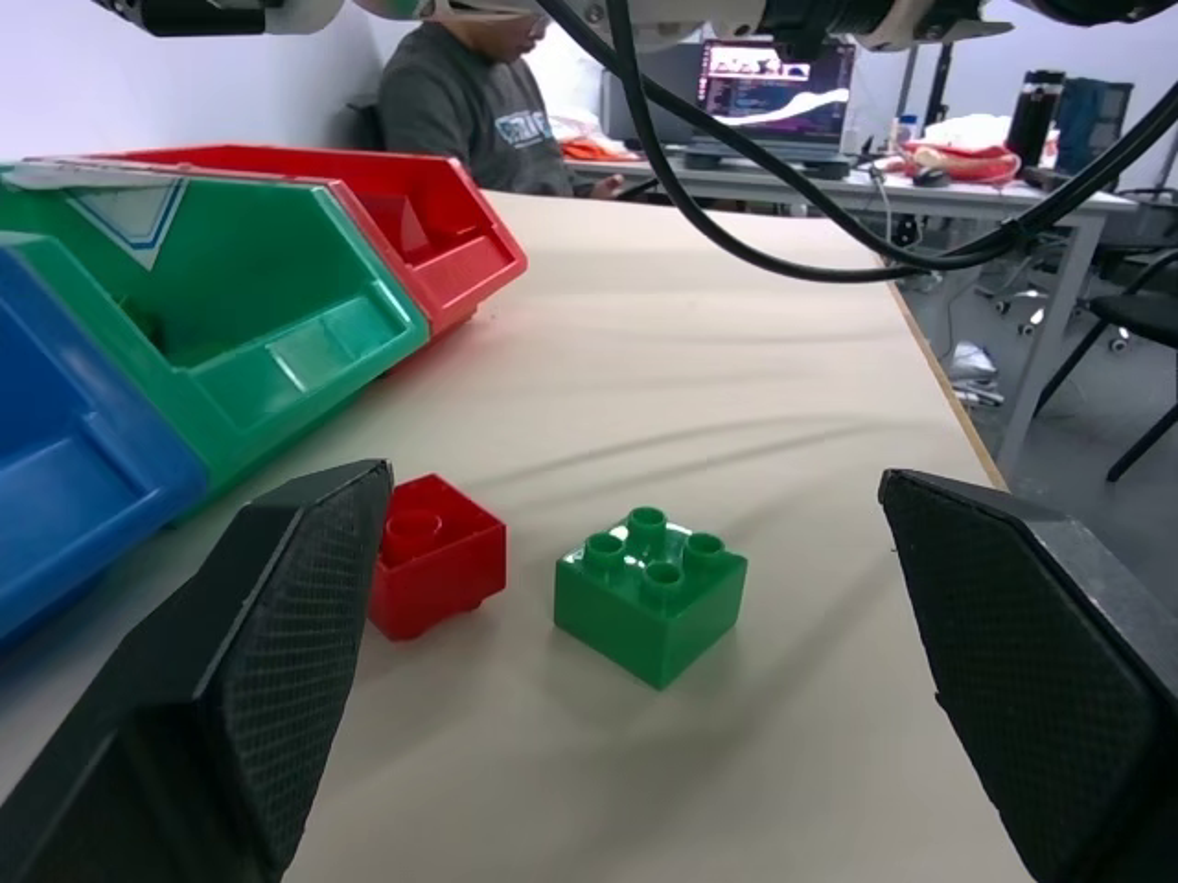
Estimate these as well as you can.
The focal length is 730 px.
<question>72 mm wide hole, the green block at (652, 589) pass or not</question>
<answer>yes</answer>
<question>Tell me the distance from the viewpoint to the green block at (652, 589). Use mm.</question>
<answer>approx. 157 mm</answer>
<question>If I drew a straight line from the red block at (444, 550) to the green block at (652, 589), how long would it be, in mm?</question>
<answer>approx. 48 mm</answer>
